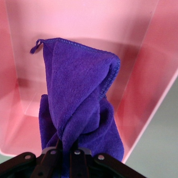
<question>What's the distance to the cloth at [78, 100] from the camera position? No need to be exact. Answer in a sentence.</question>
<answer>Measured from the camera, the cloth at [78, 100] is 5 inches away.</answer>
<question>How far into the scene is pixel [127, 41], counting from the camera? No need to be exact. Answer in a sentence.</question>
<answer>From the viewpoint of this photo, pixel [127, 41] is 10 inches away.</answer>
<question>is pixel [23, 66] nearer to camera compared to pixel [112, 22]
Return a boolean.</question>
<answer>False</answer>
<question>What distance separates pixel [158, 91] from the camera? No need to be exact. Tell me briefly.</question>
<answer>Pixel [158, 91] sits 7 inches from the camera.</answer>
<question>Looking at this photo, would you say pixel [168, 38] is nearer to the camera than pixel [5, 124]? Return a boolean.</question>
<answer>True</answer>
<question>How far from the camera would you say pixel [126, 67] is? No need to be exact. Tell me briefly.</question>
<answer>The camera depth at pixel [126, 67] is 11 inches.</answer>
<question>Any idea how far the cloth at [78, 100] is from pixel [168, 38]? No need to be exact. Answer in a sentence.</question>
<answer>The distance separating the cloth at [78, 100] and pixel [168, 38] is roughly 5 inches.</answer>
